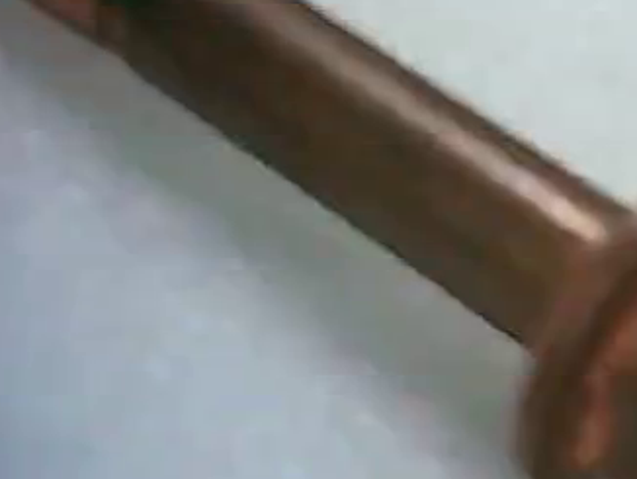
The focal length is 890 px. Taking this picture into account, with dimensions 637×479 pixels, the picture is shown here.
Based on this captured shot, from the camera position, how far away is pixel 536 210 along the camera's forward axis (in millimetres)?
116

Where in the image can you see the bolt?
[397, 157]

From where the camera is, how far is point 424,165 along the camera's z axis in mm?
118

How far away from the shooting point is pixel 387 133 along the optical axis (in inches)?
4.67

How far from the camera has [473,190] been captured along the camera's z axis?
11.7 centimetres
